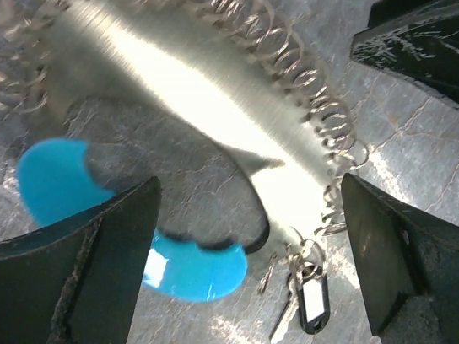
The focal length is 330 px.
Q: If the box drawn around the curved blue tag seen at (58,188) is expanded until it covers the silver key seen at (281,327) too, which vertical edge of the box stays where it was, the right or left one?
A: left
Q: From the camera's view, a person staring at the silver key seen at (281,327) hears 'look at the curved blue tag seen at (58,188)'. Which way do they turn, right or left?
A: left
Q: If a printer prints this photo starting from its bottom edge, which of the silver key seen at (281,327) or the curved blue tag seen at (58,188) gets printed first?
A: the silver key
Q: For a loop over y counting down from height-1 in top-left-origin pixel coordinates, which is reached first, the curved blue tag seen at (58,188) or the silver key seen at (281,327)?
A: the silver key
